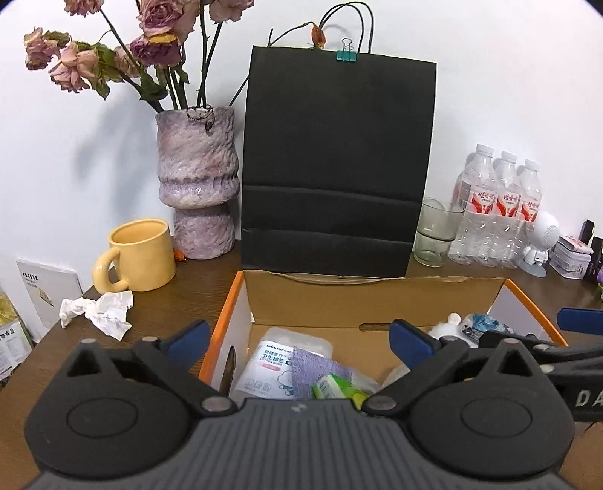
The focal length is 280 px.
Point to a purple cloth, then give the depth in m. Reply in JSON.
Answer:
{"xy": [319, 371], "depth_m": 0.188}

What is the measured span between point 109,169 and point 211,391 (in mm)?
637

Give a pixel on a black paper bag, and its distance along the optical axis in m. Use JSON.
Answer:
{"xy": [338, 166], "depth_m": 0.366}

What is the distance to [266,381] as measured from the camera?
198 millimetres

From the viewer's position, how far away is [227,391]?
7.84 inches

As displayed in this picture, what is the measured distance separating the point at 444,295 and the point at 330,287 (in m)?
0.139

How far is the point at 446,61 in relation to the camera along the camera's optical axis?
0.365 m

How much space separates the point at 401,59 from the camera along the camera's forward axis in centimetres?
29.1

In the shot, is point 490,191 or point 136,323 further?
point 490,191

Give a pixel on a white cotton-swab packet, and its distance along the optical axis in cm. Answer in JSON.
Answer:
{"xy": [274, 366], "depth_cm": 21.1}

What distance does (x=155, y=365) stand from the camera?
7.3 cm

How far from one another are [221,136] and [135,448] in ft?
1.319

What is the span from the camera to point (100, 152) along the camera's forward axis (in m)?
0.487

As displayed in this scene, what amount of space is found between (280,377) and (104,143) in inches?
23.83

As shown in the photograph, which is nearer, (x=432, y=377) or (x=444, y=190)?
(x=432, y=377)

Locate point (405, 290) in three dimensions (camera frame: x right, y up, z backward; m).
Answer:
(0.117, -0.042, -0.296)

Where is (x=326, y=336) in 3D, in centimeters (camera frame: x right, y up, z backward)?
(2.9, -9.5, -30.7)

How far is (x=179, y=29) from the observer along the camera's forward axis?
0.737 ft

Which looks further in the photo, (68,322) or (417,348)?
(68,322)

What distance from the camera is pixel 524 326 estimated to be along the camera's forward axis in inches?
9.59
